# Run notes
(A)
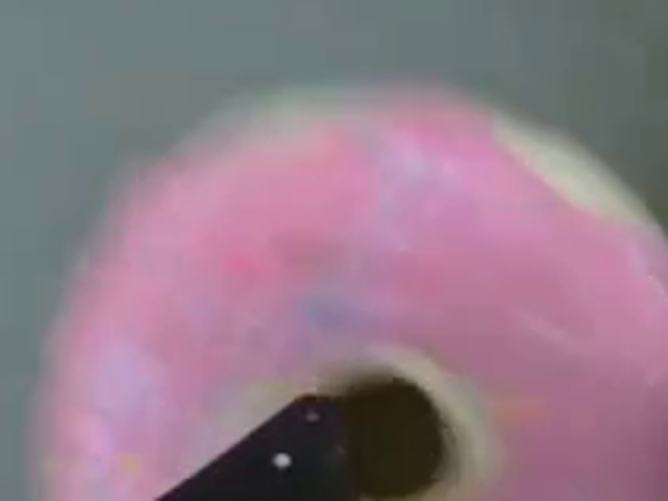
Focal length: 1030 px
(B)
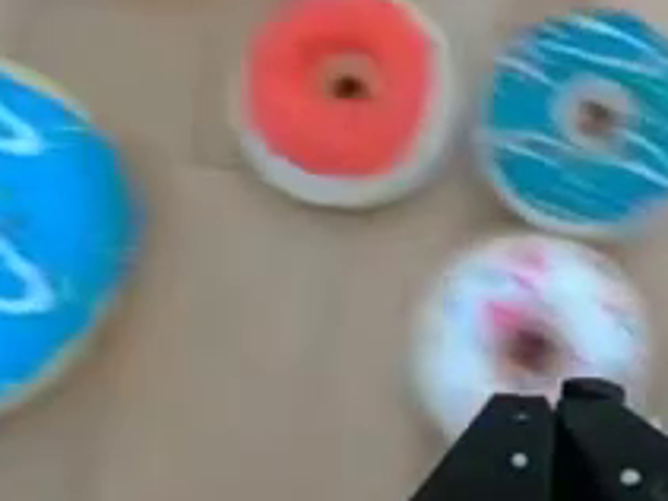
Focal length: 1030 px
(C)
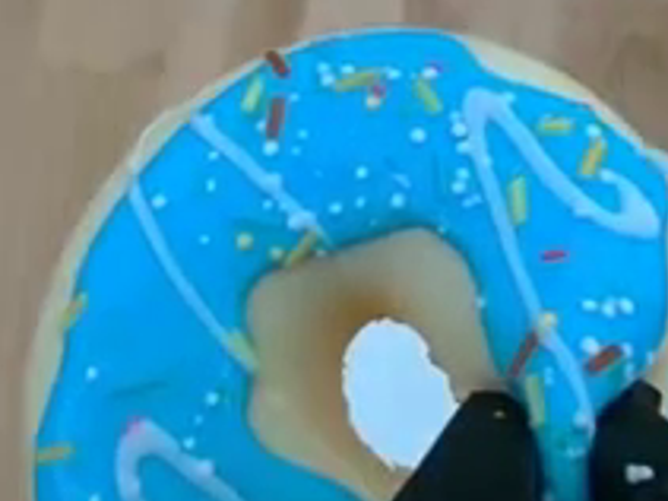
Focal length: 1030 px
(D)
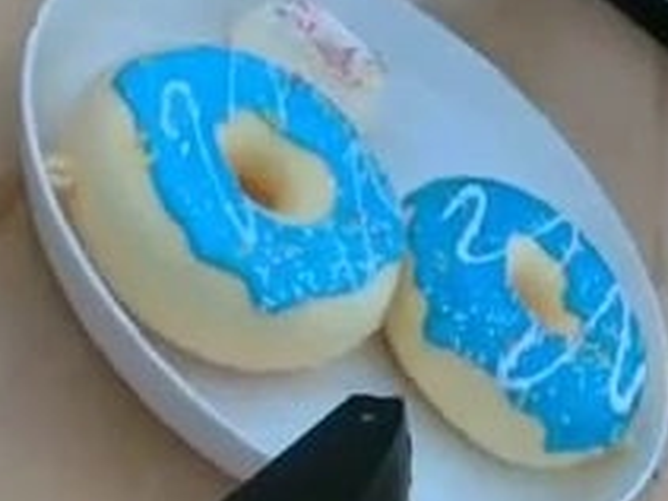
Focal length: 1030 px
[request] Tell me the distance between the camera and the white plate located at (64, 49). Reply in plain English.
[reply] Looks like 0.244m.
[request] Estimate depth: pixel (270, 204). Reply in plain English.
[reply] I'd estimate 0.227m.
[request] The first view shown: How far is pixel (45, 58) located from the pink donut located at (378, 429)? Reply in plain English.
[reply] approx 0.077m
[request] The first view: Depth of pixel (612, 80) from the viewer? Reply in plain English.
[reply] About 0.144m.
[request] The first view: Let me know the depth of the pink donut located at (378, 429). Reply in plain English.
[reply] Looks like 0.121m.
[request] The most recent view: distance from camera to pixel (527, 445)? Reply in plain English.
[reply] It's roughly 0.240m from the lens.
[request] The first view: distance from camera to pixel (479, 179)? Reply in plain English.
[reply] I'd estimate 0.113m.
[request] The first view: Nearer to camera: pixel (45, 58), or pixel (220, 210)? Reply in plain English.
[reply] That's pixel (220, 210).
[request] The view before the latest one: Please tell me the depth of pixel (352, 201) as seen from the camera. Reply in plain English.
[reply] About 0.107m.
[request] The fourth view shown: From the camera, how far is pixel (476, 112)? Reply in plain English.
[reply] Looks like 0.326m.
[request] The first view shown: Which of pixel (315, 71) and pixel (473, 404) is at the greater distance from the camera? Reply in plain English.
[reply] pixel (315, 71)
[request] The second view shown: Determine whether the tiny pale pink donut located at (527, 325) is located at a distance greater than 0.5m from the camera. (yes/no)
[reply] no
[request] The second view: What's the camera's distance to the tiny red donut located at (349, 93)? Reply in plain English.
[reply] 0.218m, roughly.
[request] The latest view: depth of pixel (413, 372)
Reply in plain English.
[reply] It's about 0.240m away.
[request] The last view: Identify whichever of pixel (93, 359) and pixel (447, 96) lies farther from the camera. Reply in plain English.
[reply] I'd go with pixel (447, 96).
